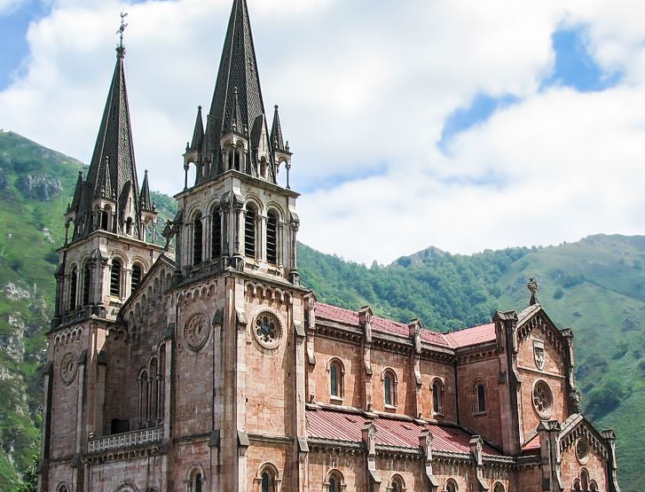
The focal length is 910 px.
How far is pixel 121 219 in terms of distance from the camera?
57972 mm

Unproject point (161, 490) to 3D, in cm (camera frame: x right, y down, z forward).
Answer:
(-798, 1210, 4481)

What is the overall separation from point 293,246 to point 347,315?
371 inches

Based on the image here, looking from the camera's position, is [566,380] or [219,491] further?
[566,380]

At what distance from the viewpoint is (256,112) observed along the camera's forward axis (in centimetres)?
5206

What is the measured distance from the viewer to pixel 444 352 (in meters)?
61.9

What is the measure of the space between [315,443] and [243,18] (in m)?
25.7

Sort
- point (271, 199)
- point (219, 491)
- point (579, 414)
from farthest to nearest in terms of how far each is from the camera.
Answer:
point (579, 414)
point (271, 199)
point (219, 491)

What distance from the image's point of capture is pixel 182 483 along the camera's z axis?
4433 centimetres

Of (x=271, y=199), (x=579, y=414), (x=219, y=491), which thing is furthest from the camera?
(x=579, y=414)

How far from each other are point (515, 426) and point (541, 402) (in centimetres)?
452

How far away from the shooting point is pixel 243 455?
42.4 meters

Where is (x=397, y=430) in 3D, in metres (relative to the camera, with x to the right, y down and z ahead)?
(4.54, 11.11, 54.39)

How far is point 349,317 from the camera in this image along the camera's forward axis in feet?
189

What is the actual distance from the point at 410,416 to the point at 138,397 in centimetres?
1713

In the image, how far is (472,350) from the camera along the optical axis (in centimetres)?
6188

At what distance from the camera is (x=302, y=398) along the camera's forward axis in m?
46.0

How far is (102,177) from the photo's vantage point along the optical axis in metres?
58.4

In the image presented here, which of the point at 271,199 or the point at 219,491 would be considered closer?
the point at 219,491

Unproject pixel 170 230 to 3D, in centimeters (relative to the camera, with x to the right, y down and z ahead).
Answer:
(-889, -92, 5375)

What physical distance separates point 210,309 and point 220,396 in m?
4.88

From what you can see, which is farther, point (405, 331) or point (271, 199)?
point (405, 331)

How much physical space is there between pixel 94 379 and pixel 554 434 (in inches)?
1120
